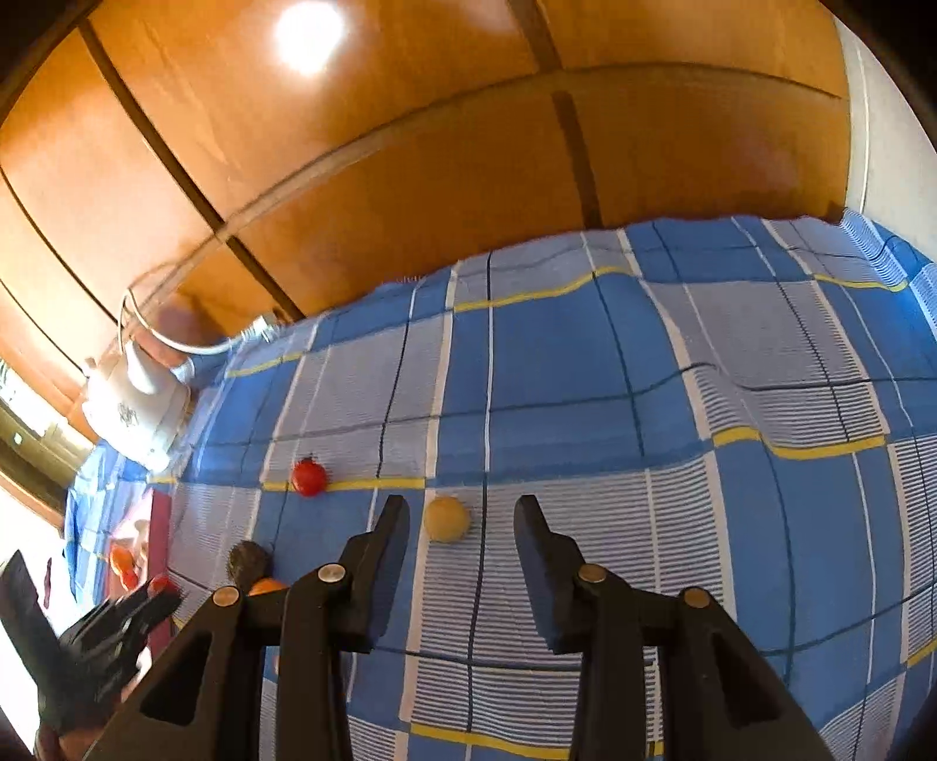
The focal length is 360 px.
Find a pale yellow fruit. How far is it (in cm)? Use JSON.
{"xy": [447, 518], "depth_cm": 19.3}
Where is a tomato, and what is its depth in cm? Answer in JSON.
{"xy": [310, 479], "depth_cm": 24.7}
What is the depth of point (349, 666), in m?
0.17
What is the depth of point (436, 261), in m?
0.37
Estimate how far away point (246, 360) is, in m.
0.43
